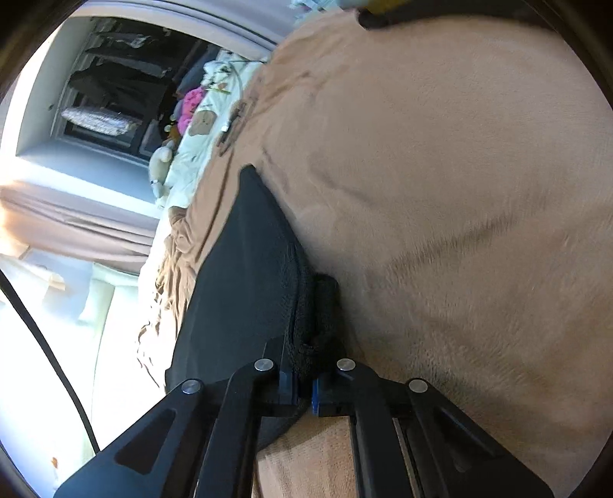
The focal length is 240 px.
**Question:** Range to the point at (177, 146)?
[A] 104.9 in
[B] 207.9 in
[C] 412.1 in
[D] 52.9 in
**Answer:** [D] 52.9 in

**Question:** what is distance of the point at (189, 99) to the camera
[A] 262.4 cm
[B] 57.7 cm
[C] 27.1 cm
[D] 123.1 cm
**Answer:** [D] 123.1 cm

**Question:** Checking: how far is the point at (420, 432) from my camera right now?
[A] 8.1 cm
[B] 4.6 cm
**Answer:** [B] 4.6 cm

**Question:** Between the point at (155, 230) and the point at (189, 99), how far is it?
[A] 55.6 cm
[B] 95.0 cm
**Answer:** [B] 95.0 cm

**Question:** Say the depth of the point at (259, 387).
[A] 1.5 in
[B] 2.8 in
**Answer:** [B] 2.8 in

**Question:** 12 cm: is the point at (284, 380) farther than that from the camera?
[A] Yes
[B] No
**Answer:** [B] No

